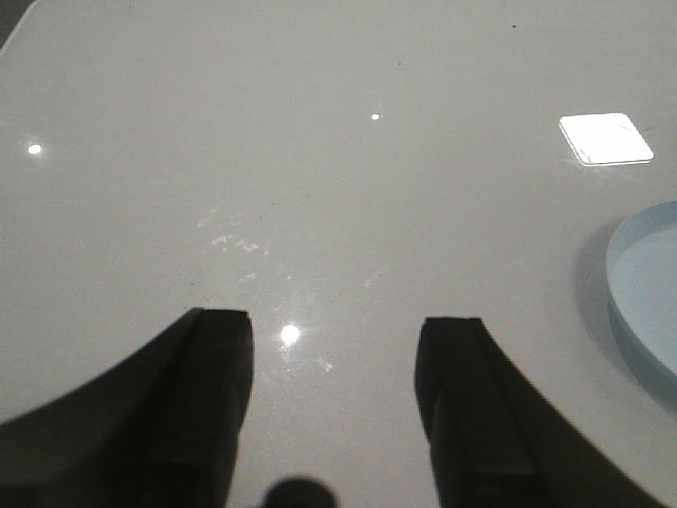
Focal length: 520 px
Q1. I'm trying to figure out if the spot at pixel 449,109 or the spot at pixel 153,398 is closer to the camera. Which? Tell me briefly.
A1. Going with the spot at pixel 153,398.

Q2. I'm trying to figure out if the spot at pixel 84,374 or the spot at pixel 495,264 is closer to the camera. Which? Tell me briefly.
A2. Going with the spot at pixel 84,374.

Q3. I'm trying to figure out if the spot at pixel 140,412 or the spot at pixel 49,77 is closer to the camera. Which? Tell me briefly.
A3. Going with the spot at pixel 140,412.

